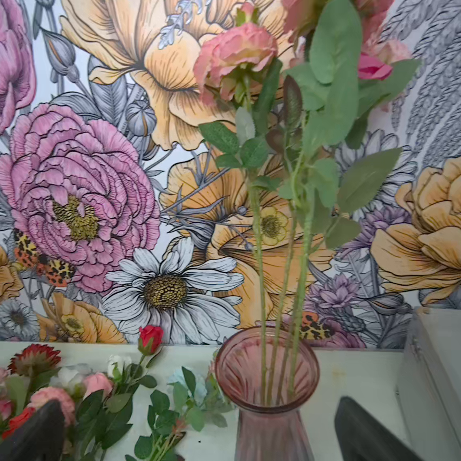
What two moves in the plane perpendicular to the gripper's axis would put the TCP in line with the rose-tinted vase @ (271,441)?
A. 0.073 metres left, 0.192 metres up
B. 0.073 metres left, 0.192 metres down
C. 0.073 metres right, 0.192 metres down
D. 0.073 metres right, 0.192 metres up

C.

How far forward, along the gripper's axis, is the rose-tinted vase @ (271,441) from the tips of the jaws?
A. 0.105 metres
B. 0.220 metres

A.

